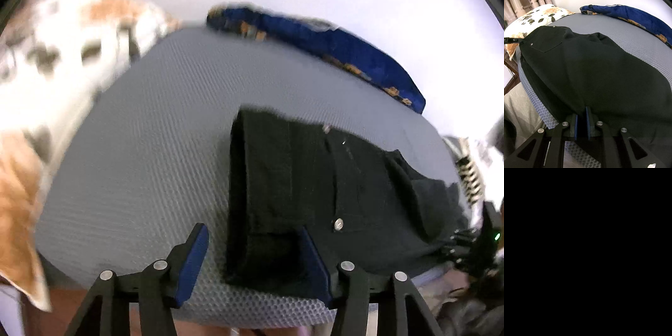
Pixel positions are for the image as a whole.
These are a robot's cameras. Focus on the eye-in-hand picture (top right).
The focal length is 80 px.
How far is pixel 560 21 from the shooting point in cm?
40.1

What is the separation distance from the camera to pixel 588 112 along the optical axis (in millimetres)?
97

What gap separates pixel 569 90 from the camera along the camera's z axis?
4.85 inches

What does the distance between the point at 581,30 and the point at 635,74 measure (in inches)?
10.57

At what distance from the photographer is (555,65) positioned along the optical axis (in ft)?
0.50

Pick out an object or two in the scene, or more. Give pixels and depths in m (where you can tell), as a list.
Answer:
- blue floral blanket (640, 19)
- floral pillow (532, 19)
- grey honeycomb mattress (640, 42): 0.213 m

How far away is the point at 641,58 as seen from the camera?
17.6cm

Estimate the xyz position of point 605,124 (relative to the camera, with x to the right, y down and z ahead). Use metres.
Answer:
(0.019, 0.042, 0.074)

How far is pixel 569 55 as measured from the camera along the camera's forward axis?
159 millimetres

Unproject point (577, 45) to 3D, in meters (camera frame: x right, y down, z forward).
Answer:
(-0.024, -0.093, 0.174)

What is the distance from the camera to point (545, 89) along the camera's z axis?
0.13m

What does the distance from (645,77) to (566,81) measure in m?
0.15

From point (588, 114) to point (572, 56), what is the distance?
119 mm

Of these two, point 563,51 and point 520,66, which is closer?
point 563,51

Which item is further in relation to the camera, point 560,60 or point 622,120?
point 560,60

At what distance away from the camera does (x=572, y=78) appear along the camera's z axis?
0.438 ft

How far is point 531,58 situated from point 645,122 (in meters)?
0.29

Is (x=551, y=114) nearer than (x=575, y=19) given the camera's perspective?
Yes
